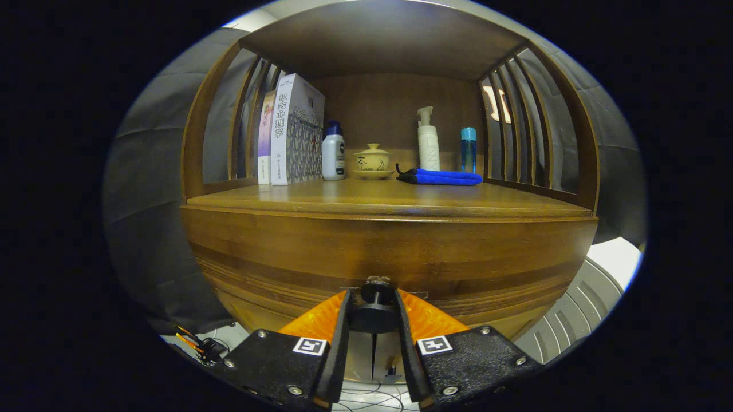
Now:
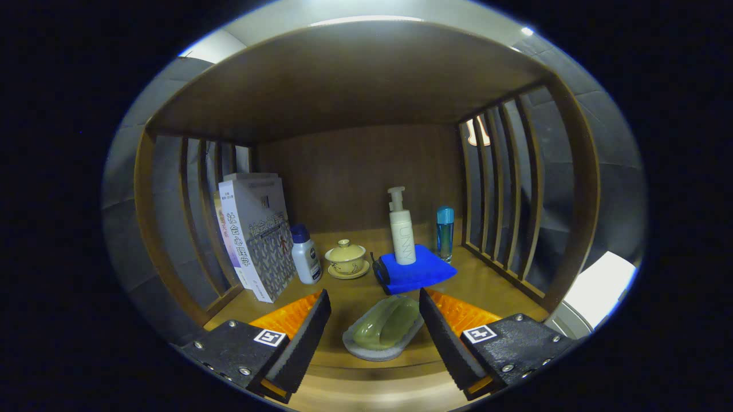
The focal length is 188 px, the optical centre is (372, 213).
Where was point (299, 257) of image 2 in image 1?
[328, 146]
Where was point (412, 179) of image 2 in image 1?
[439, 115]
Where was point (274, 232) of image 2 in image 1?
[310, 128]
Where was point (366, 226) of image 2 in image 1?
[394, 146]
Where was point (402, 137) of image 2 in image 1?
[432, 83]
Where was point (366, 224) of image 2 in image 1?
[394, 144]
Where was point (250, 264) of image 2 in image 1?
[283, 134]
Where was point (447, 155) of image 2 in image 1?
[470, 102]
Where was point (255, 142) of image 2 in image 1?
[306, 76]
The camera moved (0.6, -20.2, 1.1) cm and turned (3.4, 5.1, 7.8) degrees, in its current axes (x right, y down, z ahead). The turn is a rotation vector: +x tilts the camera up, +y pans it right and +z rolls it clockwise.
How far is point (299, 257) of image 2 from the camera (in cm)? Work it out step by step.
Same point in image 1: (328, 146)
Lens distortion: too large to triangulate
Estimated depth ~ 31.2 cm
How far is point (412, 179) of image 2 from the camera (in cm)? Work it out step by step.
Same point in image 1: (439, 115)
Lens distortion: too large to triangulate
Estimated depth ~ 42.7 cm
